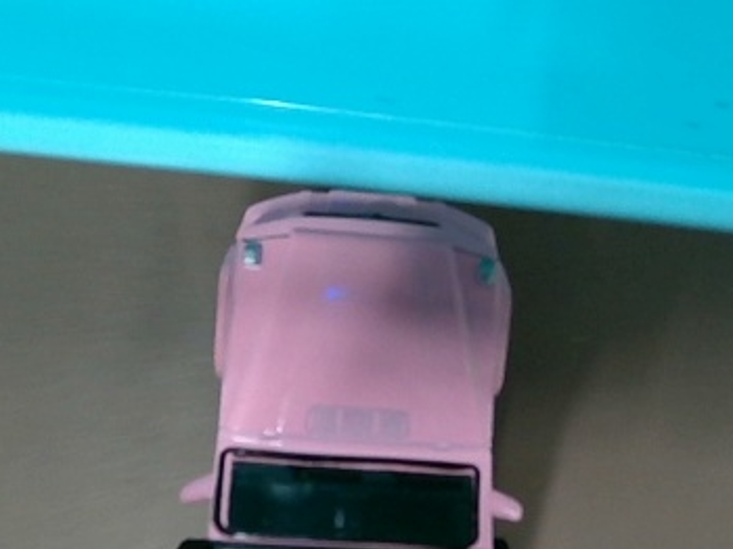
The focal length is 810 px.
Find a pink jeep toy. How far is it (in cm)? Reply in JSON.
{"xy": [365, 304], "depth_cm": 13.8}
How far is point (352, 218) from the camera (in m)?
0.14
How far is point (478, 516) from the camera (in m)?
0.13
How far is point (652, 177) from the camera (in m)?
0.13
